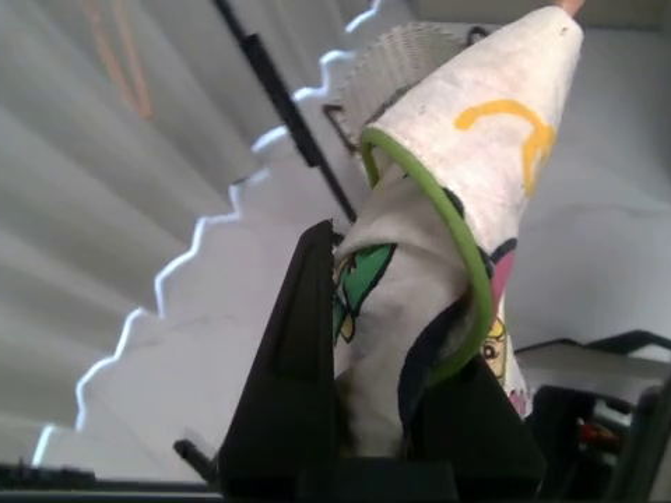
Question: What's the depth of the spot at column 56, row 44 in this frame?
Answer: 970 millimeters.

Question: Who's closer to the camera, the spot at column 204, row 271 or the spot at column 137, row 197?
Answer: The spot at column 137, row 197.

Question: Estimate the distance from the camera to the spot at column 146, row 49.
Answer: 1122 millimeters.

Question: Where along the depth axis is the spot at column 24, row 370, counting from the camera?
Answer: 1216 millimeters.

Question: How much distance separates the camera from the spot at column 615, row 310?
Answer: 1055 millimeters.

